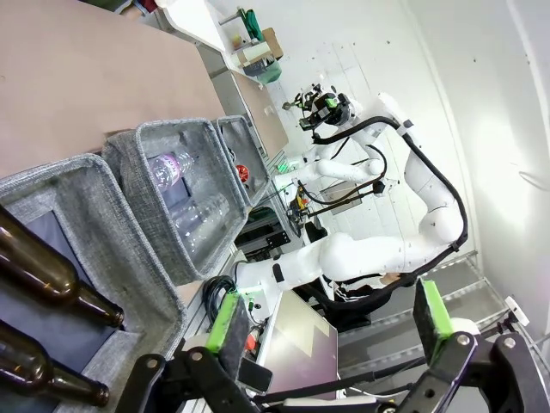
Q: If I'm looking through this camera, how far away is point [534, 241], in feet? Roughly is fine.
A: Roughly 6 feet from the viewpoint.
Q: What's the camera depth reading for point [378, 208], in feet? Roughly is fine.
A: Depth: 10 feet.
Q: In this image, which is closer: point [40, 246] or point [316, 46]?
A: Point [40, 246], by the look of it.
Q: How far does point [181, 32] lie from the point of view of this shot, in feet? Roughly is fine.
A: Point [181, 32] sits about 3 feet away.
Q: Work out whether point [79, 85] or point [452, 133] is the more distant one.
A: That would be point [452, 133].
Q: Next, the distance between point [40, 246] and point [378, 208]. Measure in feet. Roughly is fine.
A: My estimate is 10 feet.
